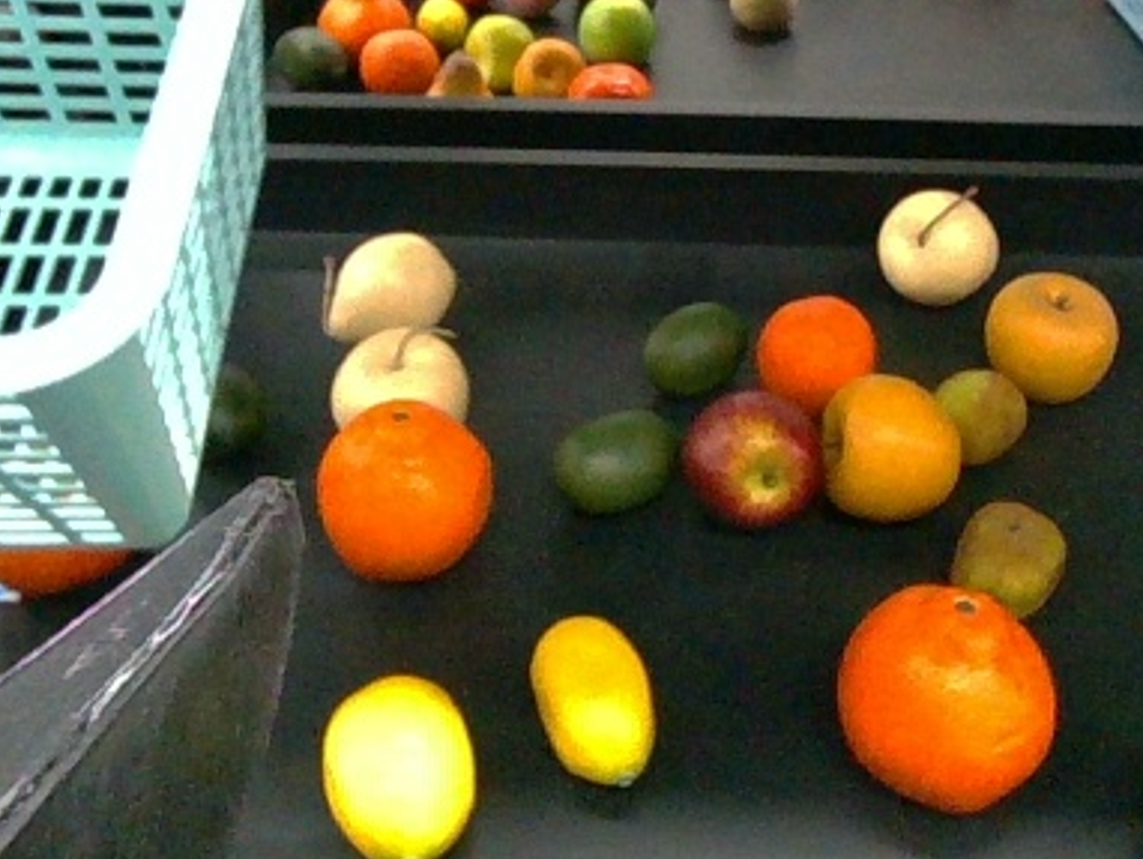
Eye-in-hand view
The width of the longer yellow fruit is 55 millimetres.
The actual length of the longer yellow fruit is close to 84 millimetres.
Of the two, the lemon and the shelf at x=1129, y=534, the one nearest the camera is the lemon.
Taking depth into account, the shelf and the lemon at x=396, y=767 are 440 millimetres apart.
